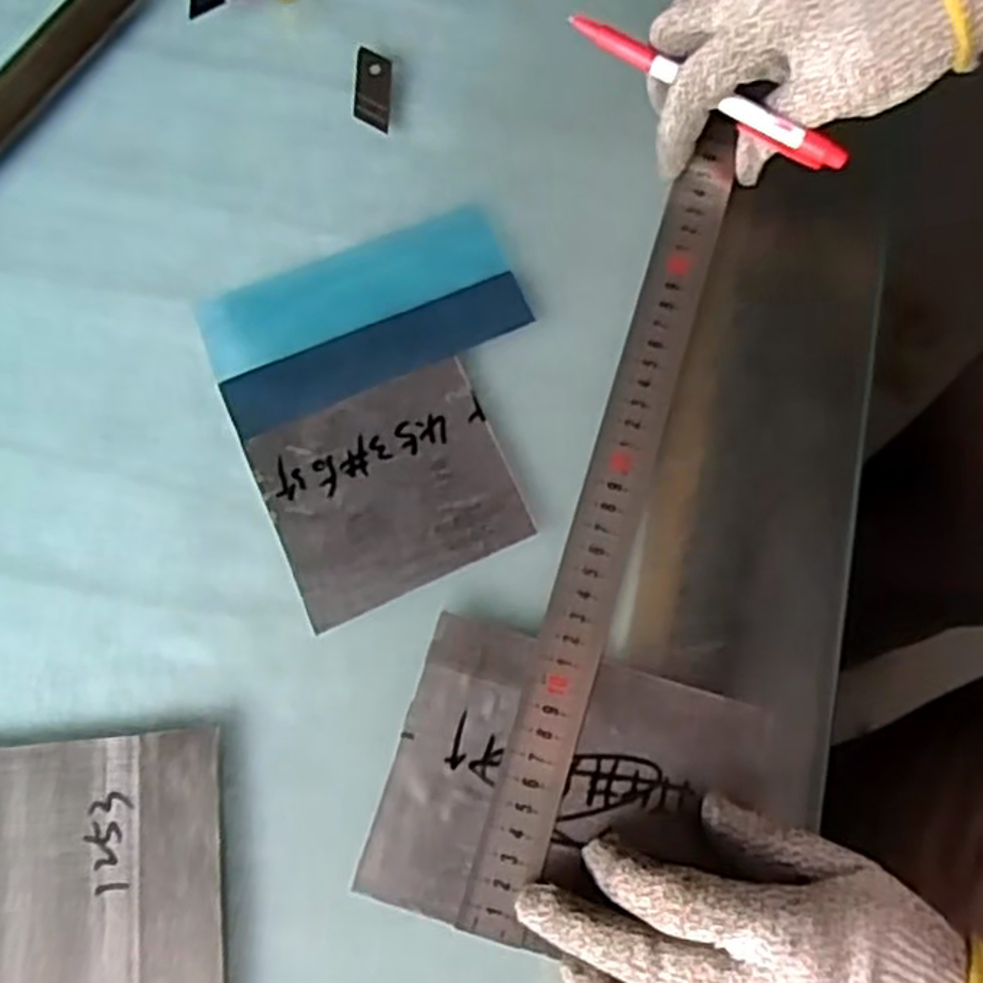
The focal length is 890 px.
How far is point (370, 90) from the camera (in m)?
0.45
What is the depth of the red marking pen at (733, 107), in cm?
40.2
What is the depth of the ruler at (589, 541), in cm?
38.8
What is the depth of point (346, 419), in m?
0.40
